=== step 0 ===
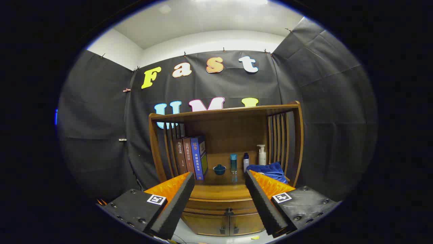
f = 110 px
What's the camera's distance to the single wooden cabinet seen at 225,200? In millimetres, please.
About 332 millimetres from the camera.
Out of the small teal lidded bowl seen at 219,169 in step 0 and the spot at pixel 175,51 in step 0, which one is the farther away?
The spot at pixel 175,51 in step 0 is more distant.
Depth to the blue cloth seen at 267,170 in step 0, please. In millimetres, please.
427 millimetres.
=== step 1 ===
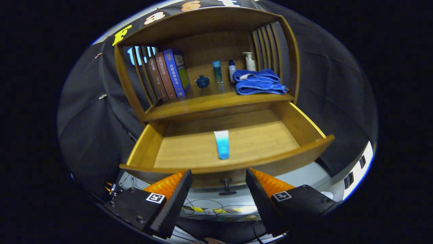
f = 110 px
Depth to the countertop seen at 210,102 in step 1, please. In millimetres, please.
About 354 millimetres from the camera.
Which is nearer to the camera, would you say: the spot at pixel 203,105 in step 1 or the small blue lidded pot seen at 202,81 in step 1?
The nearer one is the spot at pixel 203,105 in step 1.
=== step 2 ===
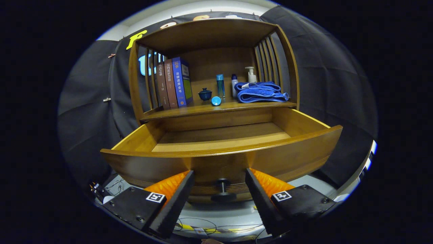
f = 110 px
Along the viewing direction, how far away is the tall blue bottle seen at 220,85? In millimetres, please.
About 509 millimetres from the camera.
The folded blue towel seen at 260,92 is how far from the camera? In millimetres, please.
Estimated at 326 millimetres.
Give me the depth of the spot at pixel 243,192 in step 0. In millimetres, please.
Looks like 370 millimetres.
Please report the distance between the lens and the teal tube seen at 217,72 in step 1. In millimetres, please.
The camera is 462 millimetres from the teal tube seen at 217,72 in step 1.
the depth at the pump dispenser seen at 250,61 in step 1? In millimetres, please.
It's about 426 millimetres away.
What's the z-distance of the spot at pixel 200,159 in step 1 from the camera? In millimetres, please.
I'd say 315 millimetres.
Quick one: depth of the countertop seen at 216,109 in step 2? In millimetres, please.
It's about 305 millimetres away.
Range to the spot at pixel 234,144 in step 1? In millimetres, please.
The depth is 341 millimetres.
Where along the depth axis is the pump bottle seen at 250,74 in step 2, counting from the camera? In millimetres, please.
About 488 millimetres.
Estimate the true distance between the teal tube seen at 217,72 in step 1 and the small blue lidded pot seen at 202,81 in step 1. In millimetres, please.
Looks like 87 millimetres.
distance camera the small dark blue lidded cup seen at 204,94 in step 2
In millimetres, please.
Depth: 507 millimetres.
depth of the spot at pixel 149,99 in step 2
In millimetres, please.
The spot at pixel 149,99 in step 2 sits about 373 millimetres away.
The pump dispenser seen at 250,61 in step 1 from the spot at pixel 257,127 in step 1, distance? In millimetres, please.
Estimated: 363 millimetres.
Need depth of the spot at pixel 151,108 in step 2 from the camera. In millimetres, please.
About 393 millimetres from the camera.
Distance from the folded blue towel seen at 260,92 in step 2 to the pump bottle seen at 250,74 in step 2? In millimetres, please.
About 239 millimetres apart.
